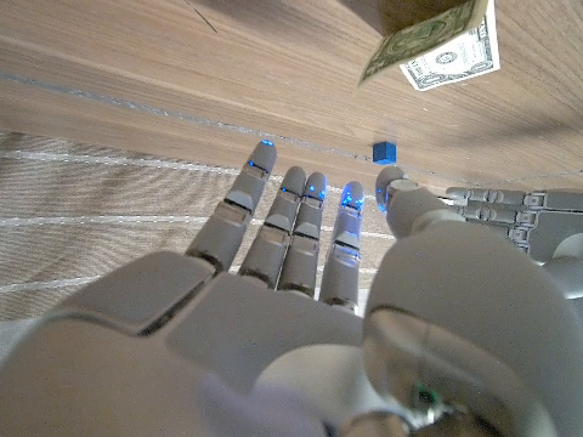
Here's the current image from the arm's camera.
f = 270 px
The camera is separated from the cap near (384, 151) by 0.399 metres.
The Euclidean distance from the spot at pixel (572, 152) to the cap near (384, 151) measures 0.278 metres.
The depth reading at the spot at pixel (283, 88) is 0.275 metres.
